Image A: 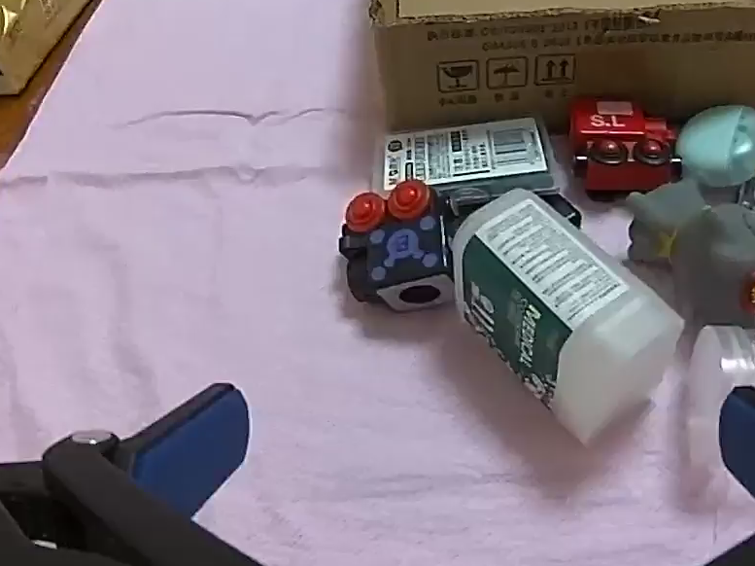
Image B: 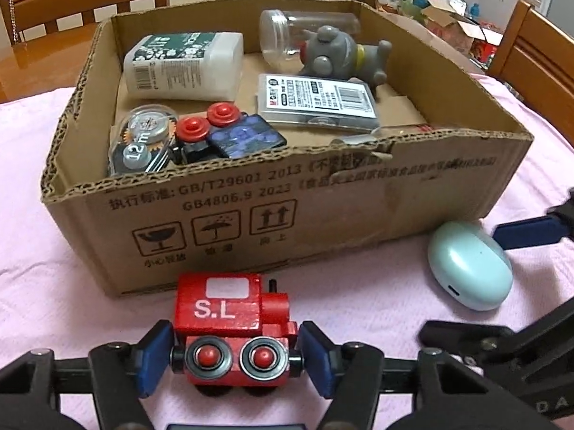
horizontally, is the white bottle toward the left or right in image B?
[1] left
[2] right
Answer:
[1] left
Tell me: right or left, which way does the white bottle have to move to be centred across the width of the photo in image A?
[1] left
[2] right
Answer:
[1] left
